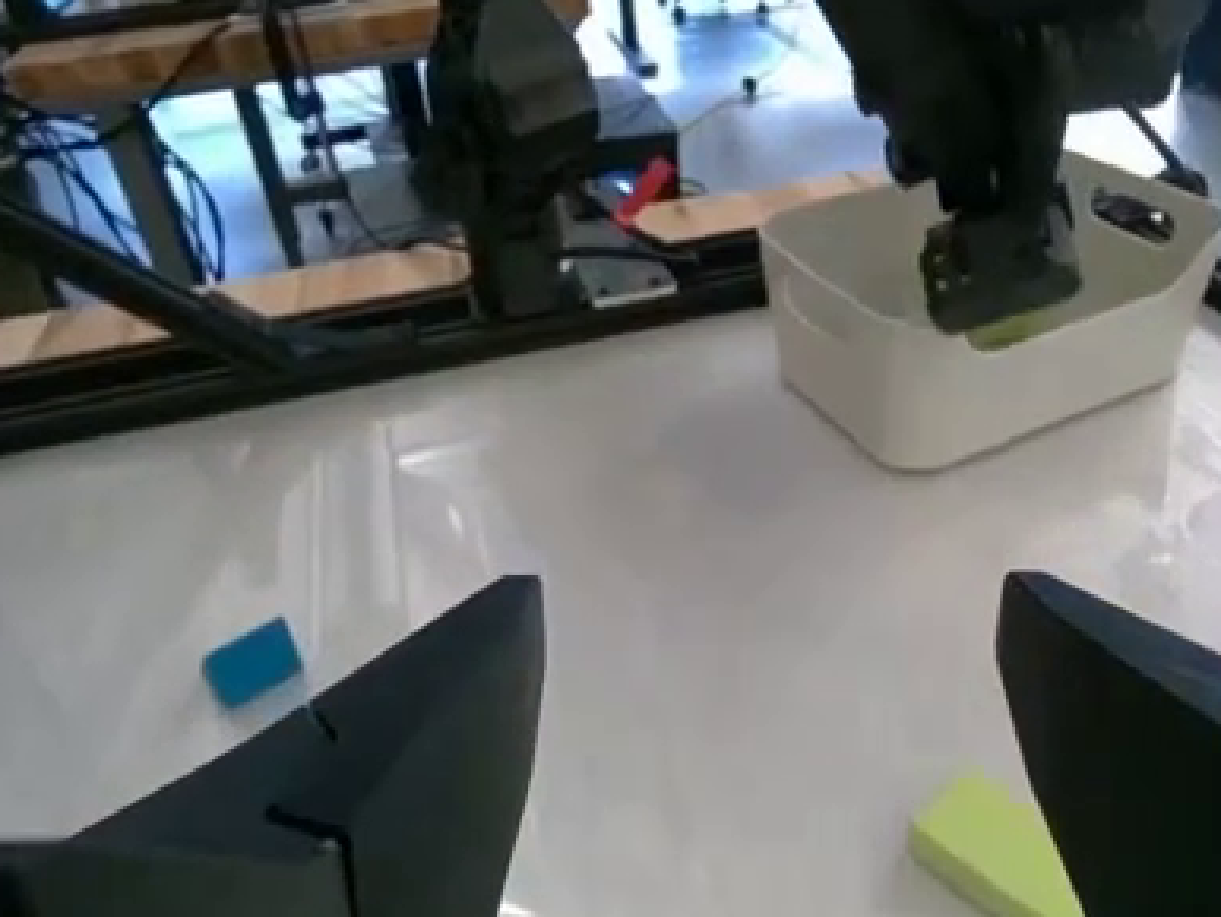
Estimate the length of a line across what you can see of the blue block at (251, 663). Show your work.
Physical span ≈ 3.1 cm
Edges: (209, 685), (291, 644)
Span in the image = √((291 − 209)² + (685 − 644)²) = 92 px
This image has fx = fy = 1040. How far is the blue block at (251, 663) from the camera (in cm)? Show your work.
Depth = focal length × physical span ÷ span in the image = 1040 × 3.1 ÷ 92 = 35.0 cm
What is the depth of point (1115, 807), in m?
0.085
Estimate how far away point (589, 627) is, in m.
0.400
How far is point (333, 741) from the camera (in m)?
0.069
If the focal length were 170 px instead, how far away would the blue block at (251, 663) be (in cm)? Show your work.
Depth = focal length × physical span ÷ span in the image = 170 × 3.1 ÷ 92 = 5.7 cm
